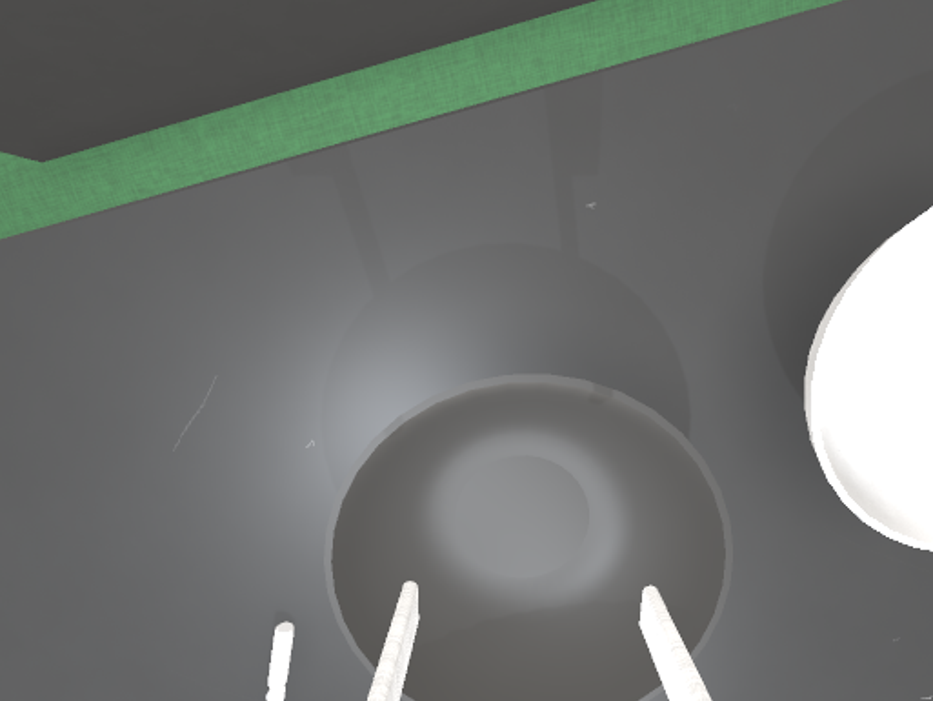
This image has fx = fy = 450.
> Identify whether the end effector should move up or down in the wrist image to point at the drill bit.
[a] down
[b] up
[a]
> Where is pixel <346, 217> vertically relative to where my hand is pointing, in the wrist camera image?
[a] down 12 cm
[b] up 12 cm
[b]
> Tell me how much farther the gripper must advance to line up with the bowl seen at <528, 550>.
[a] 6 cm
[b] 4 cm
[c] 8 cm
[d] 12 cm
[c]
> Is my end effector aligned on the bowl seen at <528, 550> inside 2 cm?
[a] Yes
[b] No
[b]
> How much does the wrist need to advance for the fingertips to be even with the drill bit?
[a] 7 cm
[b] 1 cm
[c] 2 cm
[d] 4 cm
[a]
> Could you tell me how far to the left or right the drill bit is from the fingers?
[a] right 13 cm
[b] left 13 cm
[b]
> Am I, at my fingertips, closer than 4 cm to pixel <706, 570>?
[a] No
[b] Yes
[a]
